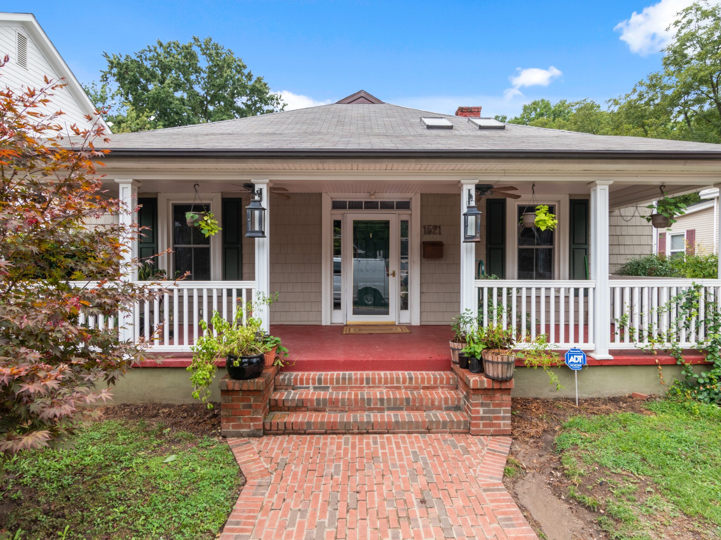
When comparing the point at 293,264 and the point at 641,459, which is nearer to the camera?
the point at 641,459

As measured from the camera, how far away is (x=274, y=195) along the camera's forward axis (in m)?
5.99

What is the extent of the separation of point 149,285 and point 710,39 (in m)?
24.3

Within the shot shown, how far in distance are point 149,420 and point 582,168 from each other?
5257mm

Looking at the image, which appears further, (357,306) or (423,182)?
(357,306)

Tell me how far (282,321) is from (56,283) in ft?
13.1

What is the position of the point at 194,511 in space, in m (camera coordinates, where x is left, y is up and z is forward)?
(1.06, -1.55, 2.40)

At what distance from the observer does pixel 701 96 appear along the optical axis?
16.8m

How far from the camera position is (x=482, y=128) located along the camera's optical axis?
5943 mm

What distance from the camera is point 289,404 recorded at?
144 inches

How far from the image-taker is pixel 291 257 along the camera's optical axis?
20.4 feet

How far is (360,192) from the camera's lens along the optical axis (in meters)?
5.84

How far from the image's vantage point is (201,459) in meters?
3.01

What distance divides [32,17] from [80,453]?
11062mm

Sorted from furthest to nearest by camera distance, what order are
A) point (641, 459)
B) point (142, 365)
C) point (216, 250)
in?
point (216, 250) → point (142, 365) → point (641, 459)

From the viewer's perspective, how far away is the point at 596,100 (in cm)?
2190

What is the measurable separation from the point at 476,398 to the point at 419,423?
23.0 inches

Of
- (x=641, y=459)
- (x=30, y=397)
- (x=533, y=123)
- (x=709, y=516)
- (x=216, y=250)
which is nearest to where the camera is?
(x=30, y=397)

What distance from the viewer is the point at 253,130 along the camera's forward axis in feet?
17.6

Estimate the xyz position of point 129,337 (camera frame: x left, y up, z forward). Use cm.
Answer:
(254, -74, 411)

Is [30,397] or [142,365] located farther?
[142,365]

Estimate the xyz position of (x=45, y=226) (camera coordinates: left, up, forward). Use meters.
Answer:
(1.87, 0.26, 2.22)

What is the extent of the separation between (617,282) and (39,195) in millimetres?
5269
